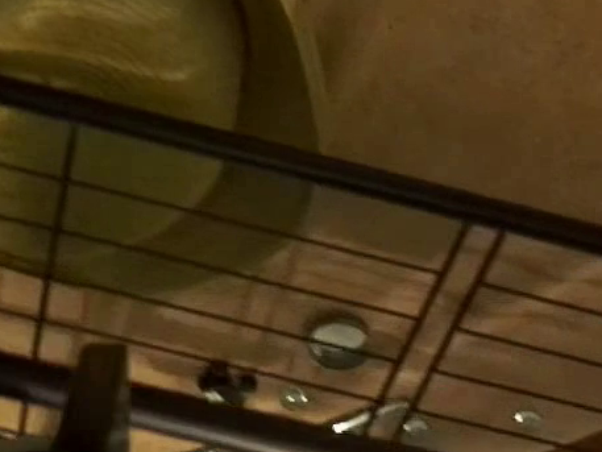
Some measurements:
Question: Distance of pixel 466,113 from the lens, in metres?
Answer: It's about 0.577 metres away.

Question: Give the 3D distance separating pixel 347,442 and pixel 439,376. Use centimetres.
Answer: Around 39.5 centimetres.

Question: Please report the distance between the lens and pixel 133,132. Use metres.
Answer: Roughly 0.427 metres from the viewpoint.

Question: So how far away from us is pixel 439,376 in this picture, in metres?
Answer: Estimated at 0.688 metres.

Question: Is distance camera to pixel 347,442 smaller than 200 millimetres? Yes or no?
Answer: no

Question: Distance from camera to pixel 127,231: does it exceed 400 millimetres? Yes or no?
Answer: yes

